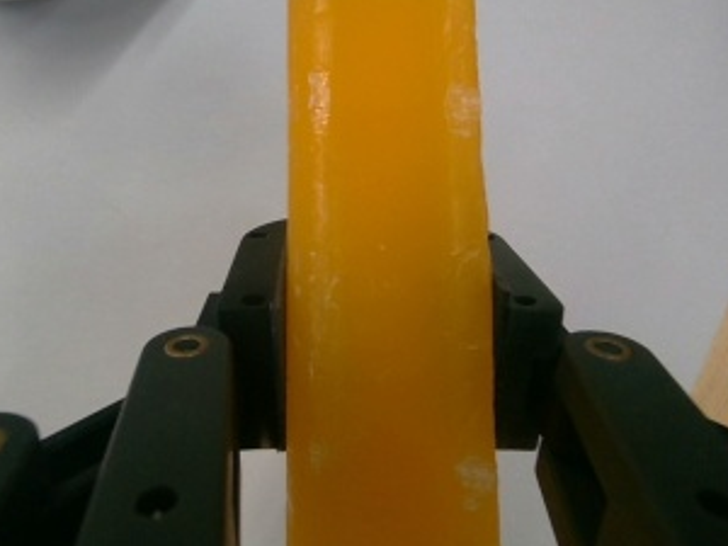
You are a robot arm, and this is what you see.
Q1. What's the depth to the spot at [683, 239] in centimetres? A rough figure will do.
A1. 21

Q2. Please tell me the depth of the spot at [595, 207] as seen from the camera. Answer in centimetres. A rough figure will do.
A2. 21

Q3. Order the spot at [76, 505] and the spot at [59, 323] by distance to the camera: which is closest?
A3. spot at [76, 505]

